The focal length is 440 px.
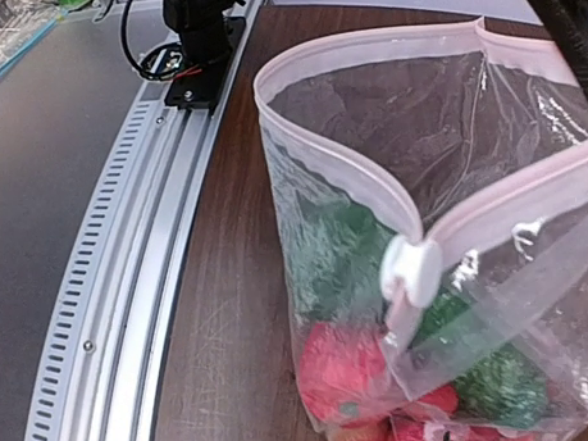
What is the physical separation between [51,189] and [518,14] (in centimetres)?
74.6

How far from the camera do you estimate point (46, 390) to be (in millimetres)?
337

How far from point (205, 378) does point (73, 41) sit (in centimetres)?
61.7

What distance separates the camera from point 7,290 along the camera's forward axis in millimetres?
396

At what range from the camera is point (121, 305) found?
37.8 centimetres

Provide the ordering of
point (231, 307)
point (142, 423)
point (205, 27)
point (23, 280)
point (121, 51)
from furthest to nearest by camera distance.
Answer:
point (121, 51)
point (205, 27)
point (23, 280)
point (231, 307)
point (142, 423)

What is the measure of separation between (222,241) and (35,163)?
29.5 centimetres

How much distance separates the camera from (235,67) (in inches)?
21.76

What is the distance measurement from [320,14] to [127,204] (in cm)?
40.4

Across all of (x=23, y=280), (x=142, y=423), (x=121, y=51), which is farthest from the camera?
(x=121, y=51)

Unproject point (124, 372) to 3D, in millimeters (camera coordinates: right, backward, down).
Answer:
(-149, -345, 130)

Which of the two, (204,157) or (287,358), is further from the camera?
(204,157)

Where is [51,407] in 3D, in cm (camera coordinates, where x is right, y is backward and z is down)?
(-22.3, -32.8, 16.4)

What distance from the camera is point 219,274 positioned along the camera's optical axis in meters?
0.39

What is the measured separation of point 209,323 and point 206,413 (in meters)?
0.08

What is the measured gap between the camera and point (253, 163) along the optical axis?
1.499 ft

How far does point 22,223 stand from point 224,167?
0.25 metres

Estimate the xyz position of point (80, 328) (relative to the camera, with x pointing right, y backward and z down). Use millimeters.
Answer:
(-203, -368, 99)

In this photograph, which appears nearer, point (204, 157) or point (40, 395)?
point (40, 395)

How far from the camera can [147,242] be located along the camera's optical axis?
0.41 m

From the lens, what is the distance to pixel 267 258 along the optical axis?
39.4 cm

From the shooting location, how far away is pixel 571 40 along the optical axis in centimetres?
10.8

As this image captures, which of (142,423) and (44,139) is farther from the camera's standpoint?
(44,139)
